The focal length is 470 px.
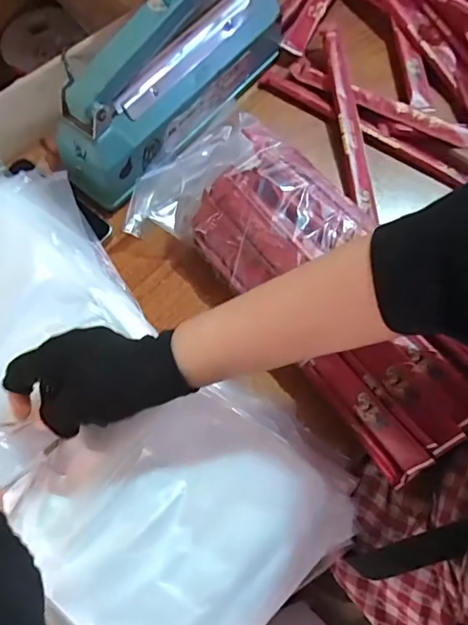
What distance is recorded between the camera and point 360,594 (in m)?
0.45

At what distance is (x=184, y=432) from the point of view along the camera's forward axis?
15.17 inches

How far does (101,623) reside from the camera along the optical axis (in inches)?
12.68

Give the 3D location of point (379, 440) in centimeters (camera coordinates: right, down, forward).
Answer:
(12.8, 11.6, 42.5)

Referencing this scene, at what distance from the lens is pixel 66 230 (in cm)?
44.1

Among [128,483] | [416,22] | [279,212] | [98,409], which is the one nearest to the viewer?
[98,409]

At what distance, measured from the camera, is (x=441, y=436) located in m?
0.40

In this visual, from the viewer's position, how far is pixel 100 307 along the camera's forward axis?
0.41 metres

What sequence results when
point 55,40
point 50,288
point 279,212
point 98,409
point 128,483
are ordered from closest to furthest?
point 98,409 → point 128,483 → point 50,288 → point 279,212 → point 55,40

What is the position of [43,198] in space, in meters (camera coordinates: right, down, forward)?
(-0.185, -0.109, 0.453)

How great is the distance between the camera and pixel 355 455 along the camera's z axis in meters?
0.44

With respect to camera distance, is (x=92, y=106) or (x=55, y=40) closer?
(x=92, y=106)

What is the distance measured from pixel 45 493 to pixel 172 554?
0.373ft

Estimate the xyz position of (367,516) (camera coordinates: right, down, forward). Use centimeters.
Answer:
(12.7, 19.7, 45.0)

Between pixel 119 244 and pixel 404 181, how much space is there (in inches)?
13.20

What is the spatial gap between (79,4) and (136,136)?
304mm

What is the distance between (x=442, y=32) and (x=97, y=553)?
26.74 inches

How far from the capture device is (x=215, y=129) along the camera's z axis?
0.56 metres

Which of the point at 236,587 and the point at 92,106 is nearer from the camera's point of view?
the point at 236,587

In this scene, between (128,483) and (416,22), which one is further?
(416,22)

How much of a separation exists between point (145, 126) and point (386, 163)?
28.0 cm

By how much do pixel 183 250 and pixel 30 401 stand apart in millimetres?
226

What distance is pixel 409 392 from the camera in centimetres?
41.1
